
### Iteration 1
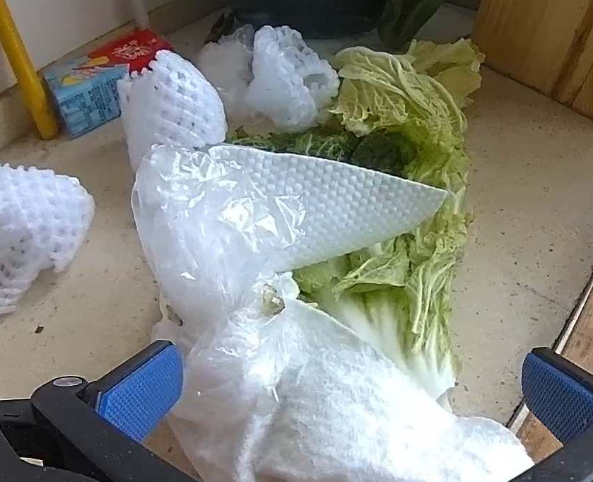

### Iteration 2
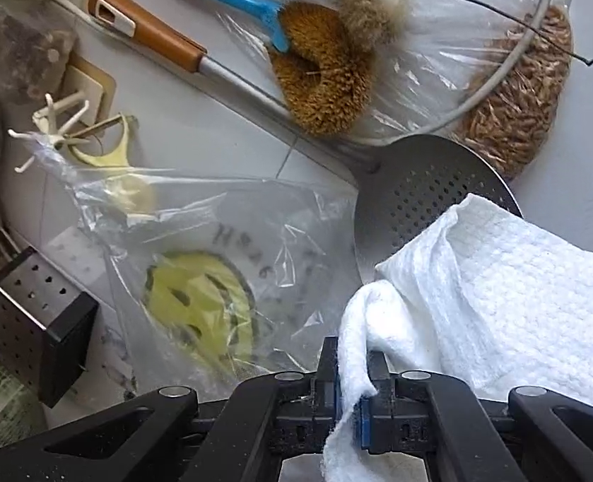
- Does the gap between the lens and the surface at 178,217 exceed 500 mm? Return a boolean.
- false
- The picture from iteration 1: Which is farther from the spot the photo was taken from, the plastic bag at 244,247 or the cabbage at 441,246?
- The cabbage is further.
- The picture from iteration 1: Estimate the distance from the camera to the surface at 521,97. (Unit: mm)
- Roughly 379 mm.
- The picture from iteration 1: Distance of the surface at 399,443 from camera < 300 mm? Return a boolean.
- true
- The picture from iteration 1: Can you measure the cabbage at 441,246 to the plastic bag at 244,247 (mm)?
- The distance is about 116 mm.
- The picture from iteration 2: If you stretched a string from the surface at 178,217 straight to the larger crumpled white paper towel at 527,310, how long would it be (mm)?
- Approximately 298 mm.
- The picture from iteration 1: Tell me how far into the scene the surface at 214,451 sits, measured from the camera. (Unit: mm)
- 197 mm, roughly.
